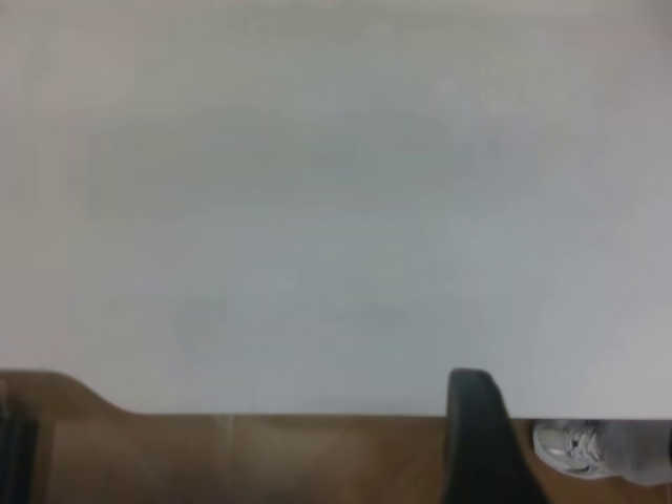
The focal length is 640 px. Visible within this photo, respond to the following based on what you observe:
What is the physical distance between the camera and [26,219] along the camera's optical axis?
1.344 ft

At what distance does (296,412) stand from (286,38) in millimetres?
253

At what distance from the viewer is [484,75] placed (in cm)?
44.2

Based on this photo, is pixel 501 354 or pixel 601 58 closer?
pixel 501 354

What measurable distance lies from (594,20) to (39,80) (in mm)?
385

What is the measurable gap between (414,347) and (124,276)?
0.187m

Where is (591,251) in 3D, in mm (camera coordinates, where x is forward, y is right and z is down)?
(414, 168, -4)

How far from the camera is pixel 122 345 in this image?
39.3 centimetres

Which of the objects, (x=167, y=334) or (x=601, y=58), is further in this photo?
(x=601, y=58)

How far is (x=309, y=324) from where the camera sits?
39.8cm

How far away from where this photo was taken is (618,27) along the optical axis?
45.3 cm

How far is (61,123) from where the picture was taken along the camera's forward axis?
42.6 centimetres

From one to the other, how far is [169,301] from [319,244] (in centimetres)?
10.1

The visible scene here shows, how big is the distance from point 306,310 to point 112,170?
0.513 ft

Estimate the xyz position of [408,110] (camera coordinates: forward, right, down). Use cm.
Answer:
(43.5, 5.3, -10.0)

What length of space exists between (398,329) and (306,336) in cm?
5.8

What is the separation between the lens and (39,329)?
394mm

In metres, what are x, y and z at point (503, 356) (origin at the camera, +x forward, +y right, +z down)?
(0.397, 0.107, 0.061)

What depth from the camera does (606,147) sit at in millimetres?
432

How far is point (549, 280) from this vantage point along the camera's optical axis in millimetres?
409
